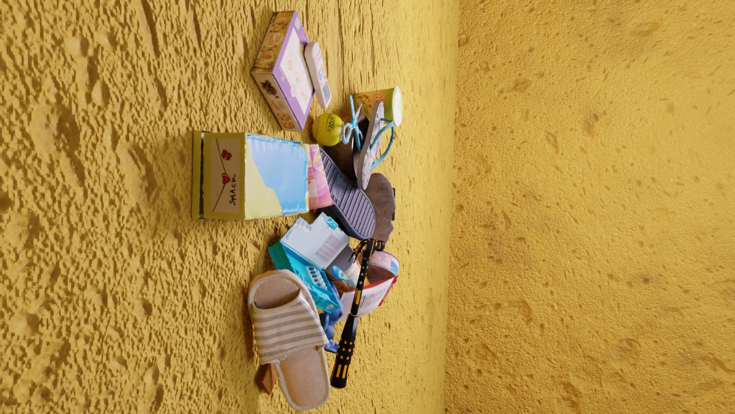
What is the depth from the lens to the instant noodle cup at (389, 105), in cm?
130.1
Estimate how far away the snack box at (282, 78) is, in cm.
90.2
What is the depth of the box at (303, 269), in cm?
98.7
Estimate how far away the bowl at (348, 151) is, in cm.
116.9
